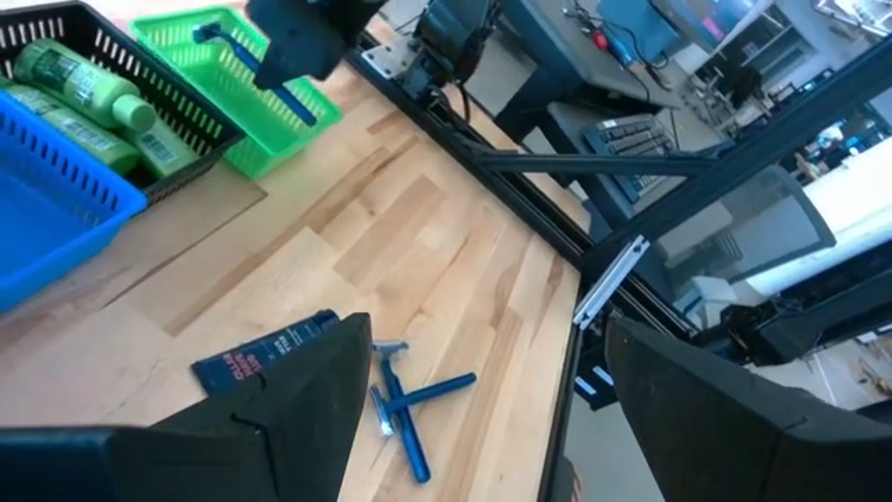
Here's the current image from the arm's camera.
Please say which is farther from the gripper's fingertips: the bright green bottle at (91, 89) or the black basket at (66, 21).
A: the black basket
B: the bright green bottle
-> A
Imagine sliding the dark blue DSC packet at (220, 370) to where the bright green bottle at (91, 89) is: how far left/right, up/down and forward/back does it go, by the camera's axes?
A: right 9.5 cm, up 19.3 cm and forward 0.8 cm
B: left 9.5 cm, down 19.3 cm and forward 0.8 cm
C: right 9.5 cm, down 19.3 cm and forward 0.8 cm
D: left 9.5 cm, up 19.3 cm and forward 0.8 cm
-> D
